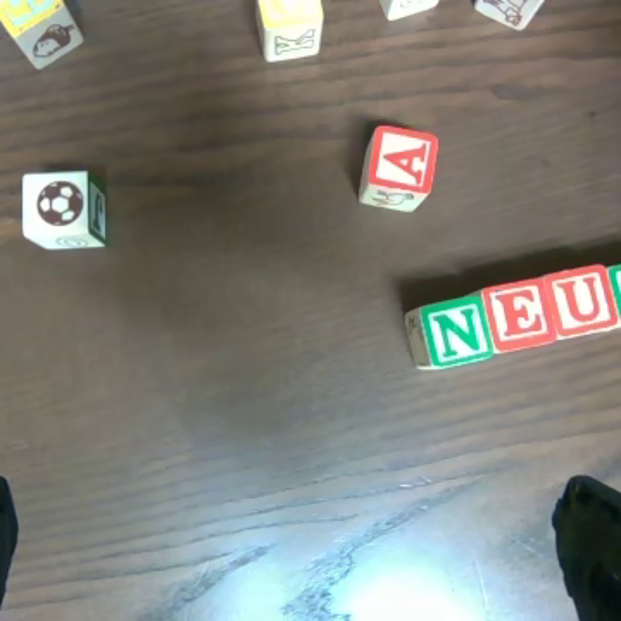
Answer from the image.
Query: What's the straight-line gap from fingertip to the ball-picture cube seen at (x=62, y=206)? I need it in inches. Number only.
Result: 8.0
